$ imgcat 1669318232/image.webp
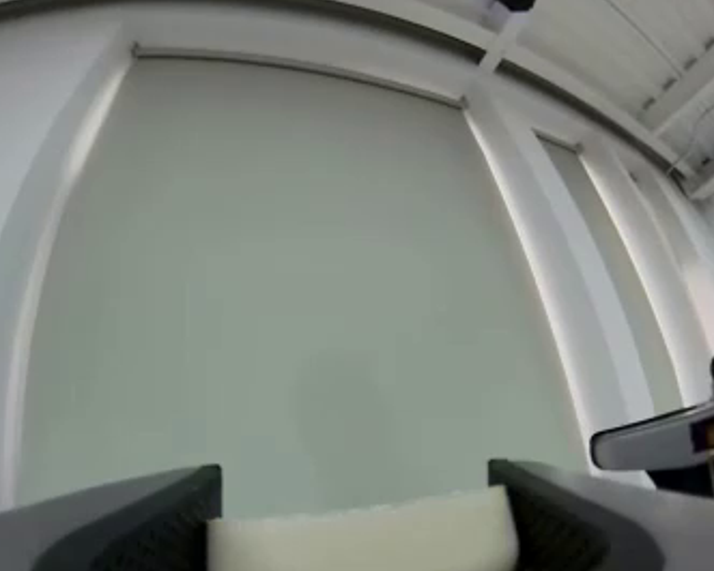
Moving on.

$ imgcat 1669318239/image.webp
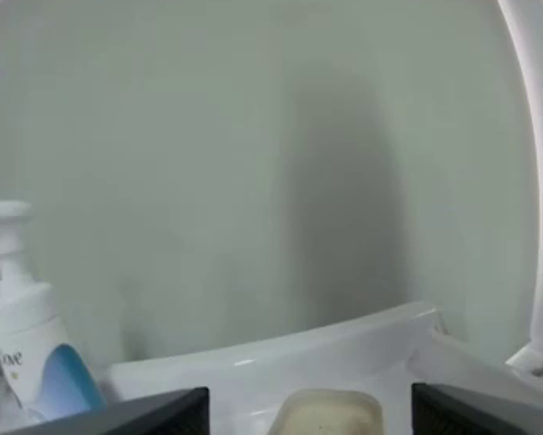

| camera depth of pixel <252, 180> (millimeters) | 336 |
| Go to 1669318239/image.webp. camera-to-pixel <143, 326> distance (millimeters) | 290 |
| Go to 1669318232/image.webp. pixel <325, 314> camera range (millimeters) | 778 |
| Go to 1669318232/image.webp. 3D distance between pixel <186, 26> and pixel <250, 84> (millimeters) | 391 |
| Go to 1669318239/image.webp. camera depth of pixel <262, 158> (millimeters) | 341 |
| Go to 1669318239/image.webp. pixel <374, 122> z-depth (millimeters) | 380 |
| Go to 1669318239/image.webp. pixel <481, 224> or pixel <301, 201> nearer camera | pixel <301, 201> |
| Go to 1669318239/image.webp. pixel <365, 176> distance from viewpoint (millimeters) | 369 |
